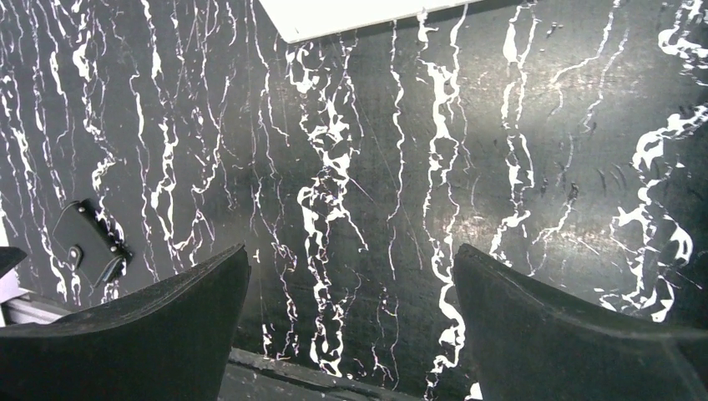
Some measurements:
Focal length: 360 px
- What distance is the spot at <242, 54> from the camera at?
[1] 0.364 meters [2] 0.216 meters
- 1
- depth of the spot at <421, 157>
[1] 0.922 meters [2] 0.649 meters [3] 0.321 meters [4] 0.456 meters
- 3
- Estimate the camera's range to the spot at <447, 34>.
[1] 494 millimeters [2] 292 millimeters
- 2
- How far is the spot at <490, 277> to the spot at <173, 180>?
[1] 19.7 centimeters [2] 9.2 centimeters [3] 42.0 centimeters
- 3
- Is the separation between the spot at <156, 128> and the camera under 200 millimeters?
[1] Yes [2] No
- 2
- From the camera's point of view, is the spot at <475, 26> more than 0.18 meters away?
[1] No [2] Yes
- 2
